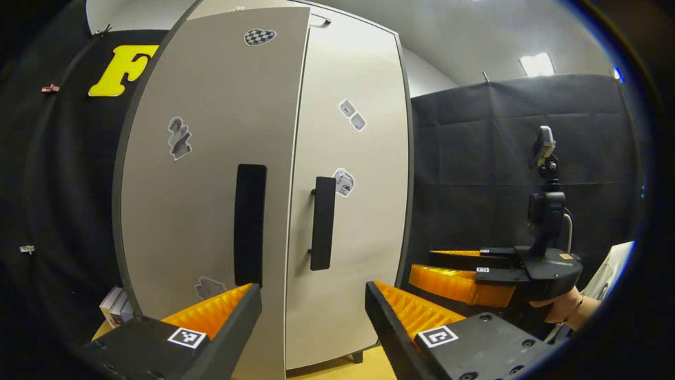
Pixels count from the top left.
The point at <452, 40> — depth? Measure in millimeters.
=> about 1395 millimeters
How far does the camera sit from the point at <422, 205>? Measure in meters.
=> about 1.118 meters
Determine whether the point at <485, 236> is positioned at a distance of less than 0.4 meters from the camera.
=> nope
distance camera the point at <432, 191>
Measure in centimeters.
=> about 109.1 centimeters
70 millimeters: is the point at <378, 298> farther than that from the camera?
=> yep
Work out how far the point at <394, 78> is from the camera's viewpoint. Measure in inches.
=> about 17.1 inches
